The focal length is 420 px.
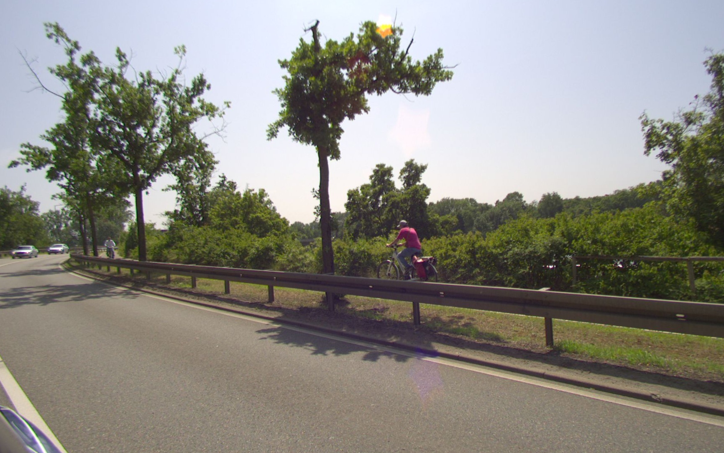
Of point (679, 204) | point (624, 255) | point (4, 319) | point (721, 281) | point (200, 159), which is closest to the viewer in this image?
point (721, 281)

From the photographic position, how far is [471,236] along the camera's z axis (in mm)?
11786

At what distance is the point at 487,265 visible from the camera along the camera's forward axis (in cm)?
983

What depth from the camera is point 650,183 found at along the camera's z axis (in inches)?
436

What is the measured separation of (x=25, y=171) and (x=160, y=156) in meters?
11.0

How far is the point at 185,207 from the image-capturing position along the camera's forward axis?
89.3 ft

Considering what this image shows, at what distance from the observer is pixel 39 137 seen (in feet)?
44.7

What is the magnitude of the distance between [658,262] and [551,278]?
6.33 ft

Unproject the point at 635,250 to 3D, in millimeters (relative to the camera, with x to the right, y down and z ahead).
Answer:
(5209, 437, 7868)

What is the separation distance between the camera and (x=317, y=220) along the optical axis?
8809 mm

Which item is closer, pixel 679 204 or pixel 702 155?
pixel 702 155

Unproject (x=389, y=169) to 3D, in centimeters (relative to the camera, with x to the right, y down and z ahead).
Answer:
(133, -266, 2001)

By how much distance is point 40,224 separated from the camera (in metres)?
70.4

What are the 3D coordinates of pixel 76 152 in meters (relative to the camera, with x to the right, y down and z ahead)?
(-16.83, -4.23, 24.98)

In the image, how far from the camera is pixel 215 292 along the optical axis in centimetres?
1128

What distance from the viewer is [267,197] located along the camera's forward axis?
25.9m

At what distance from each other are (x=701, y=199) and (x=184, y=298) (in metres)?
13.0

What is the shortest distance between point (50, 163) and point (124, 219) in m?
11.0

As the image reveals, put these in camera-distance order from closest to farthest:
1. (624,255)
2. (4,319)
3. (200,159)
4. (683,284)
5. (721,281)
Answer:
(721,281)
(683,284)
(624,255)
(4,319)
(200,159)

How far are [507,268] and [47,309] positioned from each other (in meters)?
10.7

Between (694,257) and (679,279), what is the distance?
0.75m

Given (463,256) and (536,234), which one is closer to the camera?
(536,234)

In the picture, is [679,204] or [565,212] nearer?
[565,212]
